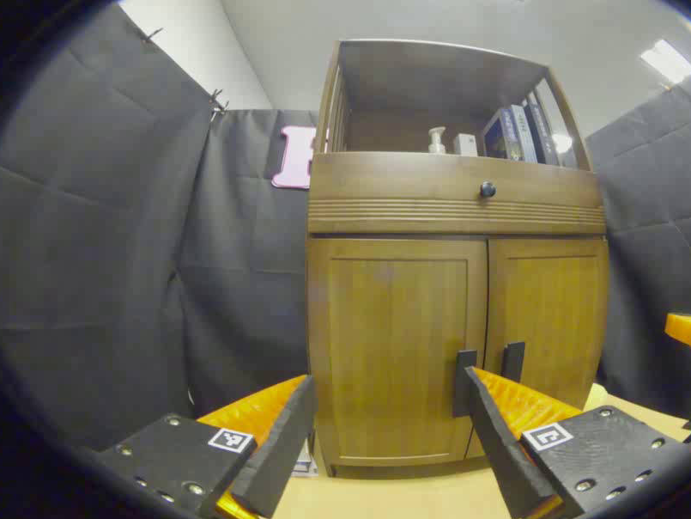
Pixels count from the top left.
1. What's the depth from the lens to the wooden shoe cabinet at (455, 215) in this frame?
15.5cm.
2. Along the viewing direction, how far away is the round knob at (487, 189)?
15.0cm.
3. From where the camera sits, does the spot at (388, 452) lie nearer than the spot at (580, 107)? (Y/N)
Y.
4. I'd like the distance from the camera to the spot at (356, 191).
16.3cm.
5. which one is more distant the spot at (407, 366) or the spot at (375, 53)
The spot at (375, 53).
